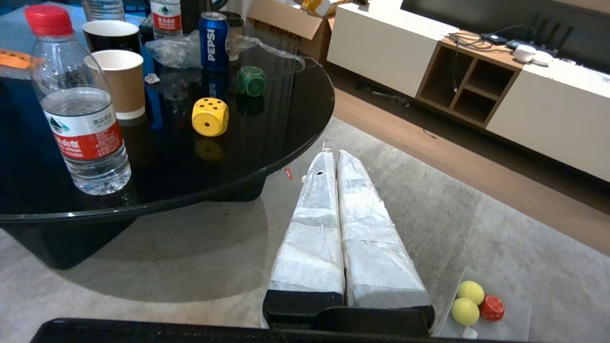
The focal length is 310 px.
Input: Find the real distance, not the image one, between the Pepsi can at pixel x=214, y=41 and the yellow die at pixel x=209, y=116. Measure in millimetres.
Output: 278 mm.
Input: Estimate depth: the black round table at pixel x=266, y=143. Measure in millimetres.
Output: 530 mm.
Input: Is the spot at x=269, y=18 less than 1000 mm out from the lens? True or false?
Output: False.
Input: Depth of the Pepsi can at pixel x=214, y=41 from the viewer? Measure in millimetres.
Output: 678 mm.
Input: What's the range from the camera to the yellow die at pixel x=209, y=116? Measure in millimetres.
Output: 495 mm.
